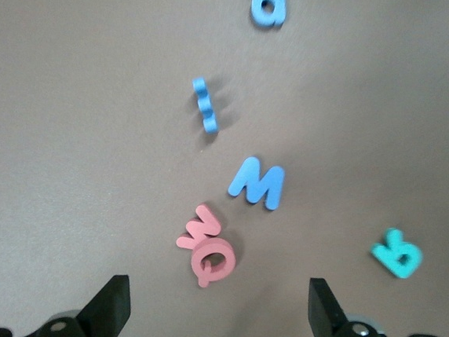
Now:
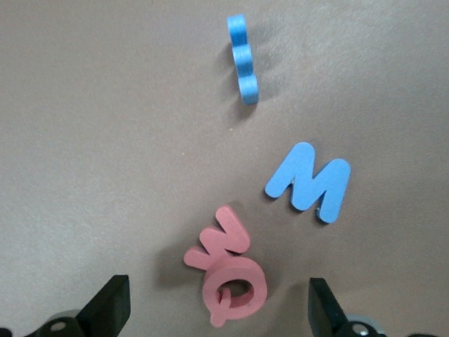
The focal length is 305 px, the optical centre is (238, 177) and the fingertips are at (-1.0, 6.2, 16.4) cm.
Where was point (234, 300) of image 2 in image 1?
[213, 267]
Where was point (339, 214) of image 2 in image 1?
[279, 203]
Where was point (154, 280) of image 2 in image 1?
[156, 260]
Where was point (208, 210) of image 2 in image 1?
[190, 208]
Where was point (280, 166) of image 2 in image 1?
[237, 174]
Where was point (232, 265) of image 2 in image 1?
[210, 243]
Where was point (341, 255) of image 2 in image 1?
[283, 230]
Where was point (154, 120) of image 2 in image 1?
[146, 148]
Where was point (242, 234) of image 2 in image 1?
[215, 222]
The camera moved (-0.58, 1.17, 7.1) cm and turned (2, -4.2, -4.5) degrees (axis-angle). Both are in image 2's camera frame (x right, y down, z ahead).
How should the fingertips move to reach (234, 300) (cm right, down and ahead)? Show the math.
In image 1: (213, 267)
Lens distortion: small
With the camera's turn undone = (213, 267) rotated by (-2, 4.2, 4.5) degrees = (228, 277)
Disparity in y = 277 - 300 = -23 px
Pixels from centre = 277 - 177 = 100 px
Depth = (focal length × move down - pixels from centre × move ahead) / disparity = (305 × 1.17 - 100 × 7.1) / (-23) = (356.85 - 710) / (-23) = -353.15 / (-23) = 15.4 cm
Right of the camera = (x - centre x) × depth / focal length = (234 - 238) × 15.4 / 305 = -0.2 cm
Down from the camera = (y - centre y) × depth / focal length = (300 - 177) × 15.4 / 305 = 6.2 cm
Offset = (right, down, depth) - fingertips = (-0.2, 6.2, 15.4) - (-1.0, 6.2, 16.4) = (0.8, 0.0, -1.0) cm
Would closing now pinch that exact spot? yes
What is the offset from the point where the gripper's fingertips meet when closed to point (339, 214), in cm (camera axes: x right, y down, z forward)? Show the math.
In image 1: (279, 203)
Lens distortion: small
With the camera's turn undone = (279, 203) rotated by (-2, 4.2, 4.5) degrees = (300, 218)
Disparity in x = 300 - 339 = -39 px
Pixels from centre = 300 - 238 = 62 px
Depth = (focal length × move right - pixels from centre × move ahead) / disparity = (305 × (-0.58) - 62 × 7.1) / (-39) = (-176.9 - 440.2) / (-39) = -617.1 / (-39) = 15.8 cm
Right of the camera = (x - centre x) × depth / focal length = (339 - 238) × 15.8 / 305 = 5.2 cm
Down from the camera = (y - centre y) × depth / focal length = (214 - 177) × 15.8 / 305 = 1.9 cm
Offset = (right, down, depth) - fingertips = (5.2, 1.9, 15.8) - (-1.0, 6.2, 16.4) = (6.2, -4.3, -0.6) cm
Would closing now pinch that exact spot? no
